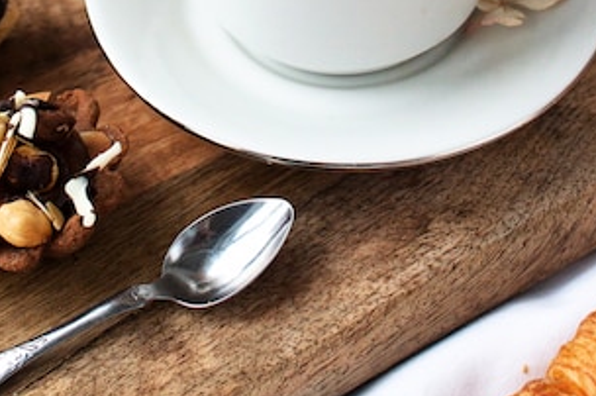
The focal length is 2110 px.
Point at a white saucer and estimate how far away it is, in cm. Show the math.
Pixel: (344, 106)
Endpoints: (93, 28), (595, 51)
Apparent size = sqrt((595 - 93)**2 + (51 - 28)**2) = 503 px
Actual size ~ 14.0 cm
Depth = focal length * actual size / apparent size = 2110 * 14.0 / 503 = 58.7 cm
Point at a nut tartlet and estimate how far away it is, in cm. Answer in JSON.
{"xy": [22, 179], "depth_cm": 54.7}
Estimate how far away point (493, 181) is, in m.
0.568
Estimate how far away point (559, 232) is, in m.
0.561
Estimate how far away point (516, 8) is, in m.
0.603
